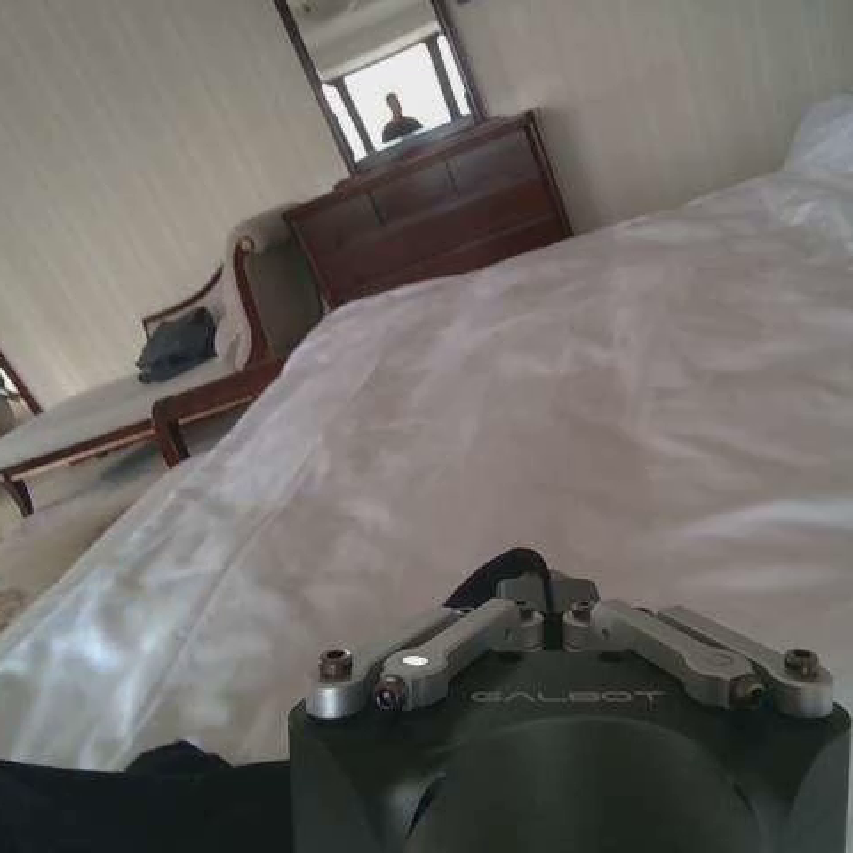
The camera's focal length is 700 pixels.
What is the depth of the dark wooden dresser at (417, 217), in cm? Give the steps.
True size ≈ 111.9 cm
Edges: (308, 255), (550, 171)
Apparent size = √((550 − 308)² + (255 − 171)²) = 256 px
Distance from the camera = focal length × true size ÷ apparent size = 700 × 111.9 ÷ 256 = 306.0 cm
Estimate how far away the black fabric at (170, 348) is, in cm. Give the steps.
True size ≈ 40.6 cm
Edges: (137, 365), (213, 327)
Apparent size = √((213 − 137)² + (365 − 327)²) = 85 px
Distance from the camera = focal length × true size ÷ apparent size = 700 × 40.6 ÷ 85 = 334.4 cm
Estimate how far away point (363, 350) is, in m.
1.224
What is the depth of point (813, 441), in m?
0.528
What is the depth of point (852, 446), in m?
0.508
